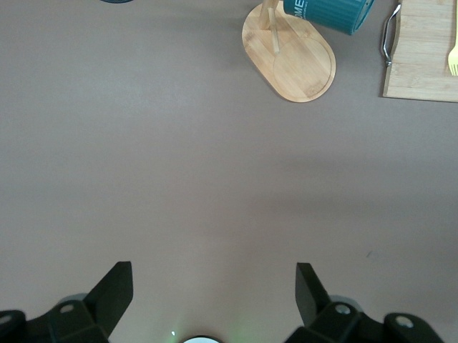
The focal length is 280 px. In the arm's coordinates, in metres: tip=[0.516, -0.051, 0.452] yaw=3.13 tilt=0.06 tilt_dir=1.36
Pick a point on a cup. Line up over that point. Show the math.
Cup: pixel (344, 16)
Going straight down, the gripper lands at: (229, 171)
Gap right in the picture ≈ 0.151 m
Gap up in the picture ≈ 0.223 m
Picture right, in the arm's axes = (cos(yaw), sin(yaw)) = (cos(3.13), sin(3.13)) = (-1.000, 0.012)
Picture up, in the arm's axes = (-sin(yaw), cos(yaw)) = (-0.012, -1.000)
Move = gap right × picture right + gap up × picture up = 0.151 × (-1.000, 0.012) + 0.223 × (-0.012, -1.000) = (-0.154, -0.221) m
Target = tip + move = (0.516, -0.051) + (-0.154, -0.221) = (0.362, -0.272) m
Length of the move = √((-0.154)² + (-0.221)²) = 0.269 m
Already lined up (within 0.02 m)? 0.269 ≥ 0.02, so no
